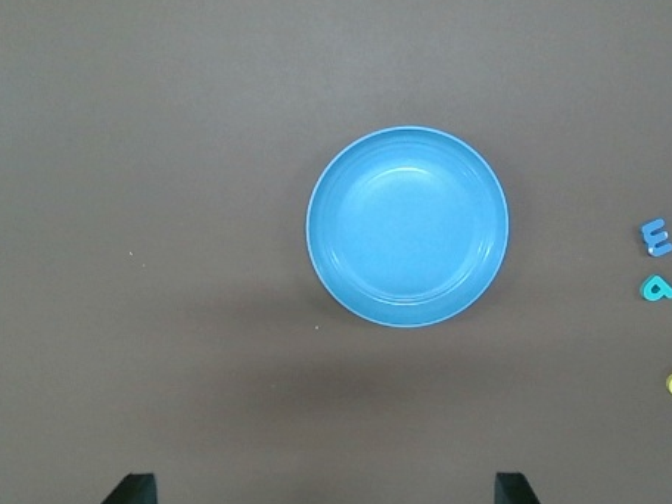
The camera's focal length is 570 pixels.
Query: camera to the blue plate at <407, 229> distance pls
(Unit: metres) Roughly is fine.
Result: around 0.58 metres
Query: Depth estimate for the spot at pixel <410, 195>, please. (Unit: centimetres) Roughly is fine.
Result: around 57 centimetres
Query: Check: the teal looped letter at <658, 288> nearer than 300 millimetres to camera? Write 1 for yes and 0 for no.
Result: 0
